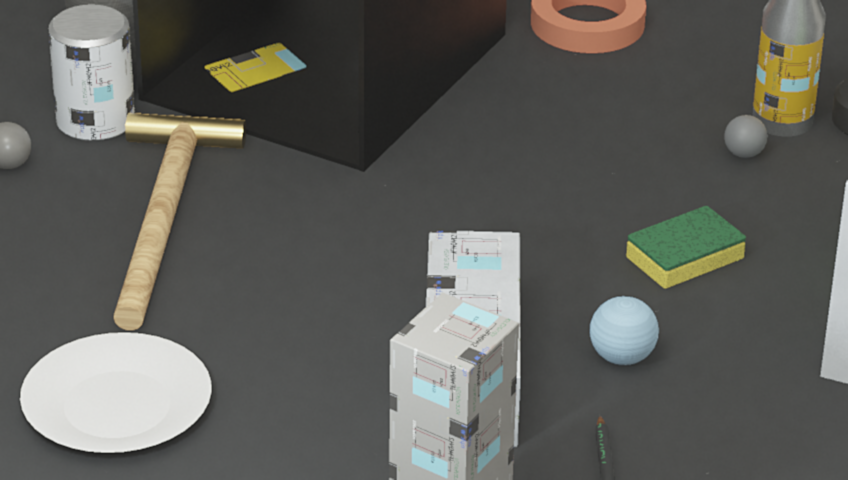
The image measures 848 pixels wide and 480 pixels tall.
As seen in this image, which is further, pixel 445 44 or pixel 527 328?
pixel 445 44

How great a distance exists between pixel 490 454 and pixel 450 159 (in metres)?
0.56

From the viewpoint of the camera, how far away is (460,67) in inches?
97.19

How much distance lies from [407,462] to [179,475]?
0.744 ft

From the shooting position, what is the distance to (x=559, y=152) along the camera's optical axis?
7.781 feet

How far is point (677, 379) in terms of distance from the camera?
2095 mm

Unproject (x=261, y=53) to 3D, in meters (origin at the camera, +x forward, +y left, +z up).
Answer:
(2.498, 0.161, 0.185)

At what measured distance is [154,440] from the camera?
1997 mm

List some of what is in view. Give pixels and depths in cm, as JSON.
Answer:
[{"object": "hammer", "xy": [166, 195], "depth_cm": 226.1}, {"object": "plate", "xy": [115, 392], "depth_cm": 206.5}]

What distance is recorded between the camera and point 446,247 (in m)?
2.12

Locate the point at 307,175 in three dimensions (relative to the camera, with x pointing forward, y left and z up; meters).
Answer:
(2.335, 0.108, 0.060)

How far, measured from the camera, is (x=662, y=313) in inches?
85.39

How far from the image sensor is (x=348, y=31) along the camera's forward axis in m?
2.54

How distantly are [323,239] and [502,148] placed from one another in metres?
0.22

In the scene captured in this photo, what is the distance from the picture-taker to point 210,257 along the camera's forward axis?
222.7cm

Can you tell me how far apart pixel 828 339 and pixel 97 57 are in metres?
0.72

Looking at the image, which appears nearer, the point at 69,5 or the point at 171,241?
the point at 171,241

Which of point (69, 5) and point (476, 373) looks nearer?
point (476, 373)
